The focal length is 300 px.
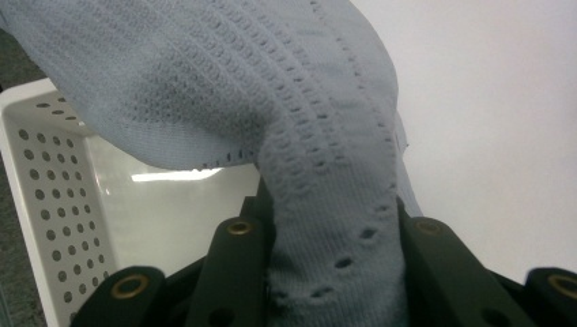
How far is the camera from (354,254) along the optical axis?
0.224 ft

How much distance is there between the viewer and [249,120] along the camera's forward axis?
0.256 ft

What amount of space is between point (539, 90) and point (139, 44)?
16.76 inches

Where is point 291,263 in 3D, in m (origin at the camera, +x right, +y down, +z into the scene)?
(0.001, 0.024, 0.071)

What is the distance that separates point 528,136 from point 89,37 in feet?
1.370

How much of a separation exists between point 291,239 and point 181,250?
23.9 cm

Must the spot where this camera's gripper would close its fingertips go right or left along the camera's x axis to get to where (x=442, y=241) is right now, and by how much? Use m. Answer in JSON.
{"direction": "right", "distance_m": 0.027}

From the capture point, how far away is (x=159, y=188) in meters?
0.281

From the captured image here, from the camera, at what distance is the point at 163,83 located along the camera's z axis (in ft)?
0.267

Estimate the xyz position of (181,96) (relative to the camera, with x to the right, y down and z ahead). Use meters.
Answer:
(-0.030, -0.019, 0.081)

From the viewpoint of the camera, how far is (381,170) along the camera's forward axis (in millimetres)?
75

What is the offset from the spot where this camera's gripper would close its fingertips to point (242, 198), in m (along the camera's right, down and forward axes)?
(-0.054, 0.026, 0.176)

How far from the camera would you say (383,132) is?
7.9 centimetres

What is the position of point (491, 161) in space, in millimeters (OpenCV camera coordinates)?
(228, -3, 329)

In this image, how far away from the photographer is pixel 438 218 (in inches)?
12.50

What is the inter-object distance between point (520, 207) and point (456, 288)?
14.19 inches

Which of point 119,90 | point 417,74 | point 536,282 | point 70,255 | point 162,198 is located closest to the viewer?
point 536,282

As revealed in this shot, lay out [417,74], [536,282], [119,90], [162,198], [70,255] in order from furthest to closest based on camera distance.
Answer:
[417,74] → [162,198] → [70,255] → [119,90] → [536,282]

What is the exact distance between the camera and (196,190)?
0.285m

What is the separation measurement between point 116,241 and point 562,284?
30.7 centimetres

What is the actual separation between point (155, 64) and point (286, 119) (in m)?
0.040

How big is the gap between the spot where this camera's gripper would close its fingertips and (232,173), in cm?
18.9

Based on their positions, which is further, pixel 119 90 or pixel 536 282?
pixel 119 90

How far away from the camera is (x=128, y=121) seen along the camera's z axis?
0.288ft

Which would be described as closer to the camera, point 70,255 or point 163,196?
point 70,255

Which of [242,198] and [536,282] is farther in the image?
[242,198]

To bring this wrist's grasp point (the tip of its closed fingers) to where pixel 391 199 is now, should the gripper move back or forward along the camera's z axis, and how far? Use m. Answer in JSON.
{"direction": "back", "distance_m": 0.038}
